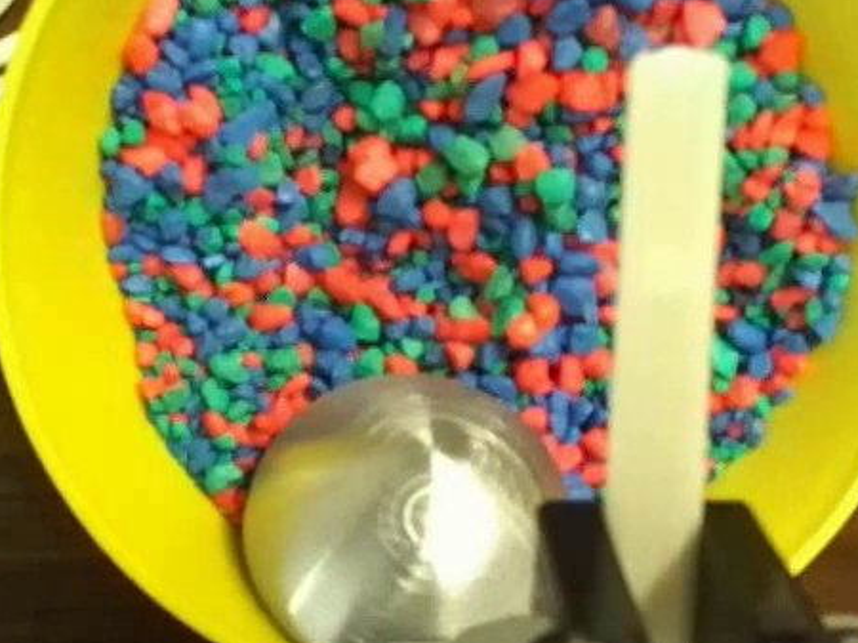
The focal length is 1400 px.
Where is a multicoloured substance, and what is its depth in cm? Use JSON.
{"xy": [365, 130], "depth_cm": 29.1}
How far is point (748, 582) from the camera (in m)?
0.146
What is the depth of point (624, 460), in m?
0.160
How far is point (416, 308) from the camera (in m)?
0.298
